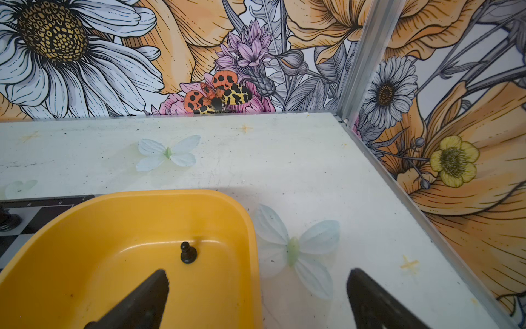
Q1. Which half of a non-mirrored copy of this photo contains the part of the board located at (43, 210), left or right?
A1. left

Q2. From the camera's view, which way should the gripper move to get away from the black pawn: left or right?
A2. right

Q3. Splitting the photo into two halves along a vertical line through the gripper, is the black pawn missing from the right or left part?
A3. right

